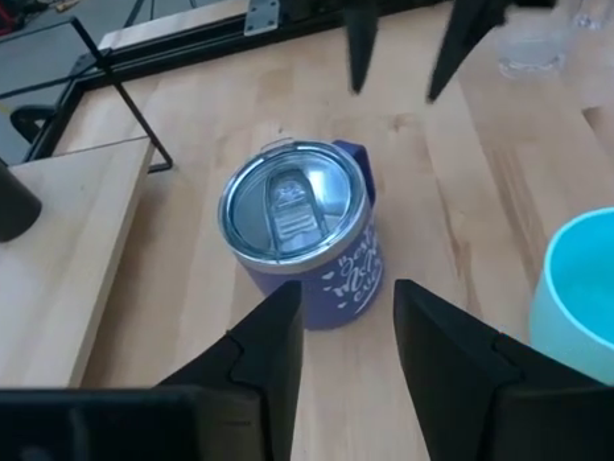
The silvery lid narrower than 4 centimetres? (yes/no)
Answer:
No.
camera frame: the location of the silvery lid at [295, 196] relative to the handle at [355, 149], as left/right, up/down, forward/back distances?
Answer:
4.4 centimetres left / 3.7 centimetres down / 3.5 centimetres back.
